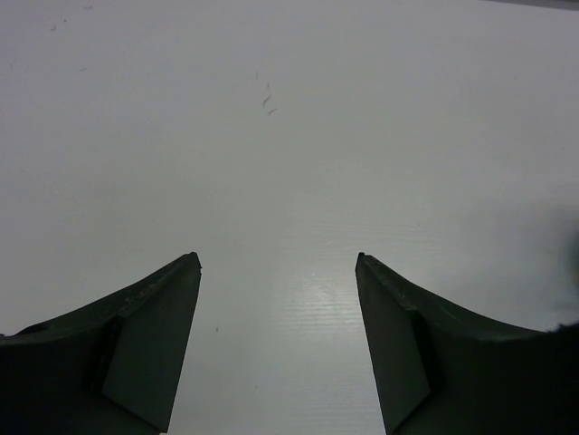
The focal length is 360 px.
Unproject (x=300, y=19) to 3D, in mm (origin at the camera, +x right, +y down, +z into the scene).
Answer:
(11, -274, 487)

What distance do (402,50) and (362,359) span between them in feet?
1.345

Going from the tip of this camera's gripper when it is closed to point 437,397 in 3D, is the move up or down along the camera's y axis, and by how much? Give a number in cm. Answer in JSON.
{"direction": "down", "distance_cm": 1.7}

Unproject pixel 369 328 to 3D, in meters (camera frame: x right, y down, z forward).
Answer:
(0.028, 0.041, 0.130)

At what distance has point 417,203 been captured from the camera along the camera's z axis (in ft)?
1.386

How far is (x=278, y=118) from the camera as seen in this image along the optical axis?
43.4cm

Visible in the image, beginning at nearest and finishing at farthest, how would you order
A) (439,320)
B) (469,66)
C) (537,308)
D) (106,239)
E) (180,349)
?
(439,320), (180,349), (106,239), (537,308), (469,66)

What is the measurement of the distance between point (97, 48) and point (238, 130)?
20.5 centimetres

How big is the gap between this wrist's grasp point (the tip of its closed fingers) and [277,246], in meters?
0.235

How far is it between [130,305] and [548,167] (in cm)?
54.1

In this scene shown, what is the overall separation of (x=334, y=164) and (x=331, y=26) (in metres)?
0.213

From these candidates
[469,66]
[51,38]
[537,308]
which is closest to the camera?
[537,308]

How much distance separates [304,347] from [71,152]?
1.074 feet

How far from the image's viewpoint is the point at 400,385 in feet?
0.308

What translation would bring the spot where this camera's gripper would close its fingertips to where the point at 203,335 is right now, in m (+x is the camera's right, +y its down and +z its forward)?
(-0.081, 0.097, 0.198)

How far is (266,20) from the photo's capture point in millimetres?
479

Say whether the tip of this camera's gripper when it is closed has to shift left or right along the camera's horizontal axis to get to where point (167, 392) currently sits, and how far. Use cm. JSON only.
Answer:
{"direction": "left", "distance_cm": 3.3}

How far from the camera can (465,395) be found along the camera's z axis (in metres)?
0.060

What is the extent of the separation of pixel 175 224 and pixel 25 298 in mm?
155

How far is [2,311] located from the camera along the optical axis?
0.331 m

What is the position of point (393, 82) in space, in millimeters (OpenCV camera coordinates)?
(135, -181, 474)

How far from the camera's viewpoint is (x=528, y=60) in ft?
1.707

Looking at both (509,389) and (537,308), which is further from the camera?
(537,308)

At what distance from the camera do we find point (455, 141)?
0.457 m

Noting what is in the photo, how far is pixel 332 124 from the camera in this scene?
441 mm

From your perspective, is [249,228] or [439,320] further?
[249,228]
